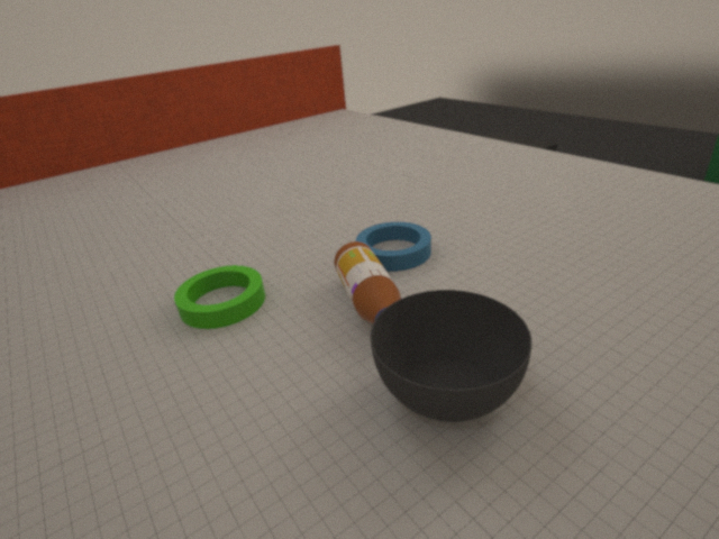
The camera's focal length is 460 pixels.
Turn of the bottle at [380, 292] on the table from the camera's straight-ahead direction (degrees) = 13
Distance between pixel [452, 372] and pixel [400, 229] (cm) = 29
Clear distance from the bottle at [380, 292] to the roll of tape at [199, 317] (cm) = 9
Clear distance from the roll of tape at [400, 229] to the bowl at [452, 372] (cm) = 15
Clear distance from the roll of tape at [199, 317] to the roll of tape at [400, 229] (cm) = 13
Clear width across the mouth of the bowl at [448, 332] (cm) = 13
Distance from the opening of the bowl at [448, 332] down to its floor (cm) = 6
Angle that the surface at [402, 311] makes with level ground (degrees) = 84
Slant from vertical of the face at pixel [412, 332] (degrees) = 27
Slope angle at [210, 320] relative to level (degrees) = 90
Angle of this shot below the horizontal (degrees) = 30
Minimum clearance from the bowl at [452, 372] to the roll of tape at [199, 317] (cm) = 19
